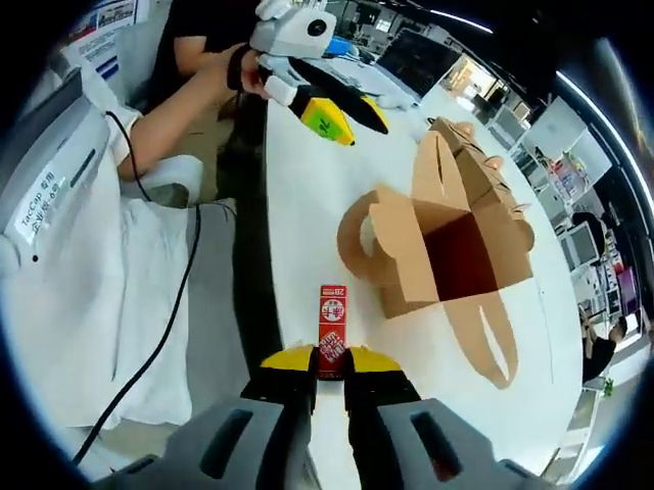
Query: Find the real distance, not the image one, between the spot at pixel (275, 105) and the small red rectangular packet @ (332, 344).
[a] 415 millimeters
[b] 1116 millimeters
[c] 253 millimeters
[d] 681 millimeters
Result: [a] 415 millimeters
Query: Find the real distance, not the image one, between the spot at pixel (465, 252) and the spot at pixel (147, 211).
[a] 257 millimeters
[b] 424 millimeters
Result: [b] 424 millimeters
Query: Find the real distance, not the image one, between the spot at pixel (164, 219) and the spot at pixel (165, 272).
[a] 101 millimeters
[b] 176 millimeters
[c] 58 millimeters
[d] 308 millimeters
Result: [a] 101 millimeters
Query: Find the real distance, not the image one, between the spot at pixel (172, 274) and the spot at pixel (172, 193).
[a] 123 millimeters
[b] 220 millimeters
Result: [b] 220 millimeters
Query: Could you check if the small red rectangular packet @ (332, 344) is closer to the camera than 150 millimeters?
[a] Yes
[b] No
Result: [a] Yes
Query: Nearer to camera: the spot at pixel (172, 193), or the spot at pixel (465, 252)?
[a] the spot at pixel (465, 252)
[b] the spot at pixel (172, 193)
Result: [a] the spot at pixel (465, 252)
Query: what is distance of the spot at pixel (164, 219) to the camera
[a] 146 millimeters
[b] 80 millimeters
[c] 44 millimeters
[d] 264 millimeters
Result: [d] 264 millimeters
